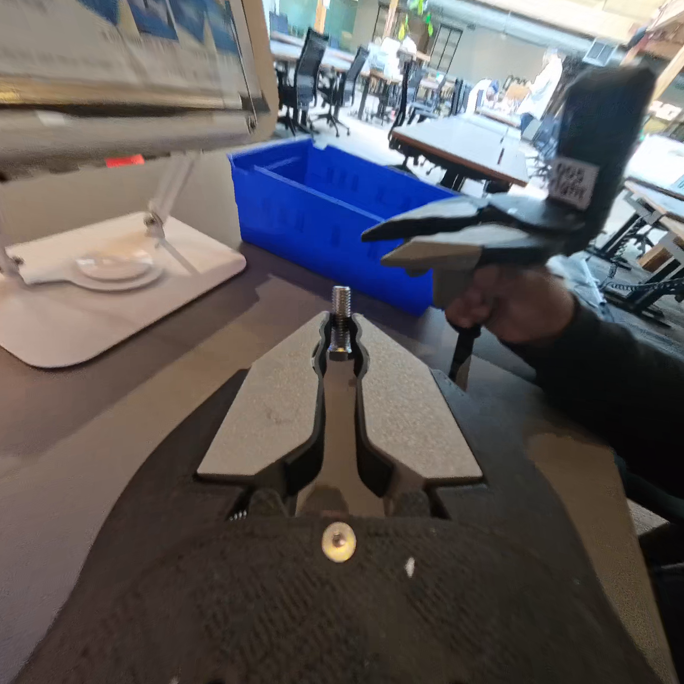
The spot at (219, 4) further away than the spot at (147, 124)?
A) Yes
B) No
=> A) Yes
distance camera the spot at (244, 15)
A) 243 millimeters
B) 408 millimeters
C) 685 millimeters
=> A) 243 millimeters
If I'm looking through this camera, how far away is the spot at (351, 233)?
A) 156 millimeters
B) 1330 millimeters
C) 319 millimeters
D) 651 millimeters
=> C) 319 millimeters
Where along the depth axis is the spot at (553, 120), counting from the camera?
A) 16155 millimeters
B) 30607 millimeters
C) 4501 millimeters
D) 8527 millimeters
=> C) 4501 millimeters
